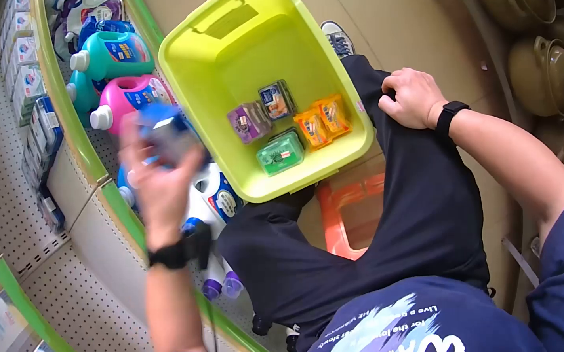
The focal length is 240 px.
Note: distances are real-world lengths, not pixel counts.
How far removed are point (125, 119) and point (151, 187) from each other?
104mm

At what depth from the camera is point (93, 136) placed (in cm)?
48.1

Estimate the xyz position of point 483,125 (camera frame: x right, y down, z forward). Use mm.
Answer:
(242, -62, 214)

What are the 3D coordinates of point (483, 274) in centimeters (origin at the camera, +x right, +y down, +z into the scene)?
(34.0, 16.9, 28.1)

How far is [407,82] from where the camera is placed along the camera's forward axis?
0.991ft

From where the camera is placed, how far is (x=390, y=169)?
1.203 feet

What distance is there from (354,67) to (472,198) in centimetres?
42.6

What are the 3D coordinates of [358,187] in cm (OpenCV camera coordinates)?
(24.0, 3.5, 73.8)

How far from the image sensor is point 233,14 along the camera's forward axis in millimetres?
541

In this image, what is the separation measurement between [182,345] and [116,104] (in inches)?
21.18

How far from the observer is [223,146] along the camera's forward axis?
72.0cm

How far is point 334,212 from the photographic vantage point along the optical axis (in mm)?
718

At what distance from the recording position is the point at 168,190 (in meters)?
0.265

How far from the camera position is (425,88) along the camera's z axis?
293 mm

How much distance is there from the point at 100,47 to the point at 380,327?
0.832 metres

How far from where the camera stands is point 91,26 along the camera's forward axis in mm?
469
